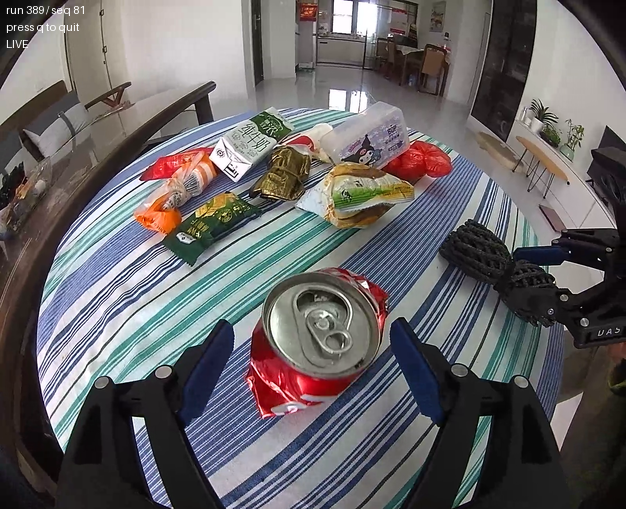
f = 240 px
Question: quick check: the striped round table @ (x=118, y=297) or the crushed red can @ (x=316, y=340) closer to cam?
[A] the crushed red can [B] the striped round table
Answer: [A] the crushed red can

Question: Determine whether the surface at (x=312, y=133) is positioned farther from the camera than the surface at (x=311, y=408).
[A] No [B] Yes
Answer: [B] Yes

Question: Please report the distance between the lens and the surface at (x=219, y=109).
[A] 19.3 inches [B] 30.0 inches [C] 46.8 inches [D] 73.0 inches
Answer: [D] 73.0 inches

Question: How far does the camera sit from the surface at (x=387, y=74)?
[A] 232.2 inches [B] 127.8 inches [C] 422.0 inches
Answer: [B] 127.8 inches

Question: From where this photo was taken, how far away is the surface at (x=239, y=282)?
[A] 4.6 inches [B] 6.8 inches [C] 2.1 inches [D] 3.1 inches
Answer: [B] 6.8 inches

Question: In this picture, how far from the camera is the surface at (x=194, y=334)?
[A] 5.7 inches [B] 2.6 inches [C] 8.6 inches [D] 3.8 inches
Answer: [A] 5.7 inches

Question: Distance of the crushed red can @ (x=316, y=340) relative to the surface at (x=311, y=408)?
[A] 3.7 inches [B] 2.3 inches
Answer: [B] 2.3 inches

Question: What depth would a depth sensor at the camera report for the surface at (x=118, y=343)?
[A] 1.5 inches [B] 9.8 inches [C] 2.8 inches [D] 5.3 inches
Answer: [D] 5.3 inches

